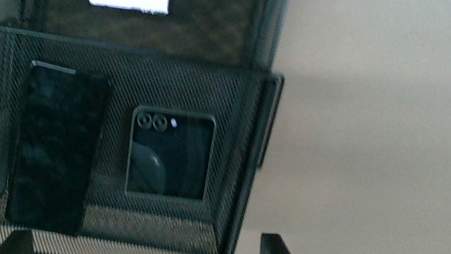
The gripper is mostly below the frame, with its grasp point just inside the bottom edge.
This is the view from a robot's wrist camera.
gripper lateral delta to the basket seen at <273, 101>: 9.6 cm to the right
